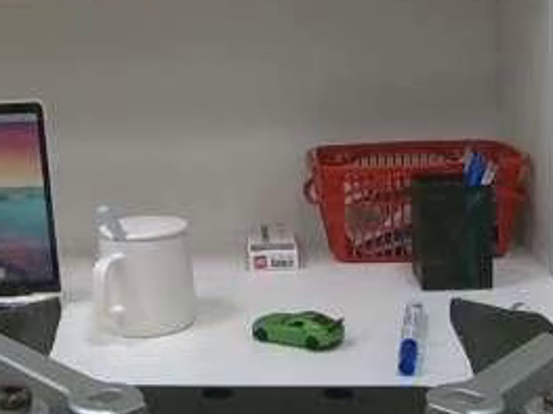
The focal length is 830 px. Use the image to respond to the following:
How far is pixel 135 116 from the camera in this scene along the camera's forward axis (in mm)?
1099

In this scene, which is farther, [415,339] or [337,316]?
[337,316]

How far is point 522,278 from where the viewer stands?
2.926ft

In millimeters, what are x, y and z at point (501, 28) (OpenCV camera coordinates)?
(284, -227, 1046)

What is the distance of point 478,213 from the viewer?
847 millimetres

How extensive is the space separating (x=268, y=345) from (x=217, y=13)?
19.94 inches

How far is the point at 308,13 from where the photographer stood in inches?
41.96

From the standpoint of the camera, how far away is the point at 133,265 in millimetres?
745

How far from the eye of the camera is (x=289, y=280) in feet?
3.02

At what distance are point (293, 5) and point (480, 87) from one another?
26.6cm

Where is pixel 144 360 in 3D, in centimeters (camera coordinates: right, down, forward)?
(-11.3, 12.9, 70.9)

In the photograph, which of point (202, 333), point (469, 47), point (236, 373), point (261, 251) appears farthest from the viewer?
point (469, 47)

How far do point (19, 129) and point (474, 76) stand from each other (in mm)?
590

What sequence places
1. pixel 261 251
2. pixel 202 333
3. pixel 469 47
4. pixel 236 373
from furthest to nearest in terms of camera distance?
pixel 469 47, pixel 261 251, pixel 202 333, pixel 236 373

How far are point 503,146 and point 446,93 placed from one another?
0.338 feet

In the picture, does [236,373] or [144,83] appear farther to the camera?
[144,83]

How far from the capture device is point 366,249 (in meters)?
0.96

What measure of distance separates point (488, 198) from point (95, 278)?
0.40m

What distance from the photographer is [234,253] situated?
1034 mm

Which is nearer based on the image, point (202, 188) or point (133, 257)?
point (133, 257)

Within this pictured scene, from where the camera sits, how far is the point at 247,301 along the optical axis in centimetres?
85.3

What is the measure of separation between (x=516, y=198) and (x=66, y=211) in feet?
1.93

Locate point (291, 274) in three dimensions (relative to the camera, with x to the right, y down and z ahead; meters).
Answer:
(0.015, 0.074, 0.938)
